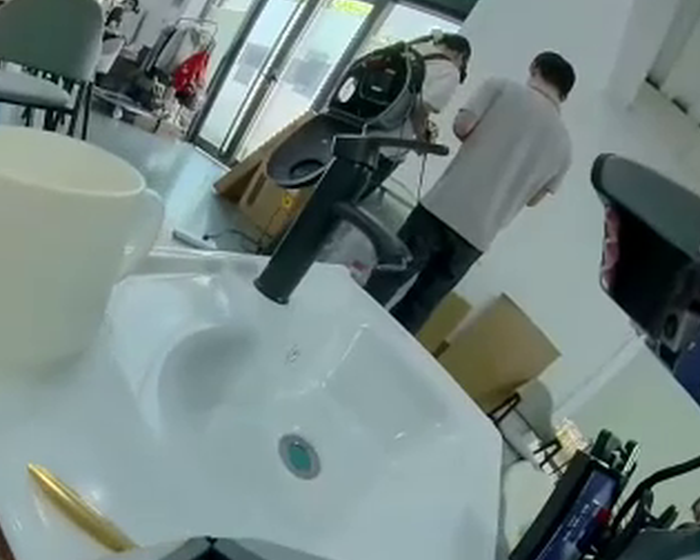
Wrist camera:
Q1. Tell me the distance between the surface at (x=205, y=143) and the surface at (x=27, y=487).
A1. 472.2 cm

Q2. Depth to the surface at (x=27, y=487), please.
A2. 6.8 cm

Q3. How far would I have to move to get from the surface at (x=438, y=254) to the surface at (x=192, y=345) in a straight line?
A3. 131.0 cm

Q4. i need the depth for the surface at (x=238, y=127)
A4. 387.5 cm

